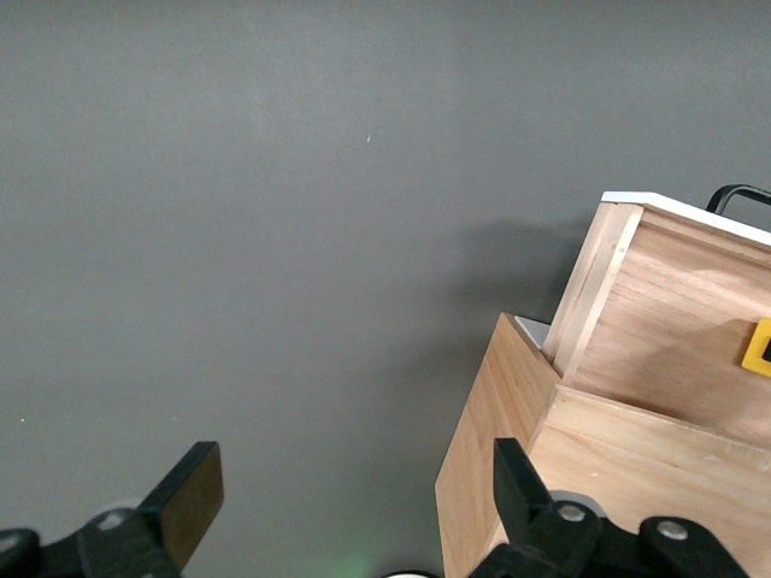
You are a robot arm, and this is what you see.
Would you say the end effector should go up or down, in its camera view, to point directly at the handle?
up
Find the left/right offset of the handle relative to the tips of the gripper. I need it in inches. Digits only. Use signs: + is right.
+11.1
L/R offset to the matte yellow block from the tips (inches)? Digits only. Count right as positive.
+13.3
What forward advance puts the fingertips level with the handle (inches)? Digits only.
8.8
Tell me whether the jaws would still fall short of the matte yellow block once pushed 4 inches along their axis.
yes
